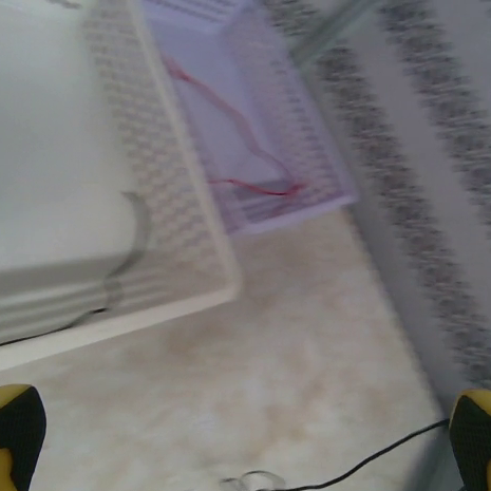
Relative to the hand, does the white basket located at (188, 274) fall on the left or right? Reply in plain English. Answer: Compared with the jaws, the white basket located at (188, 274) is off to the left.
What distance along the pointing axis separates the jaws from the white basket located at (188, 274)? Reply in plain English. Answer: Looking down the gripper's axis, the fingertips are behind the white basket located at (188, 274) by 25.2 centimeters.
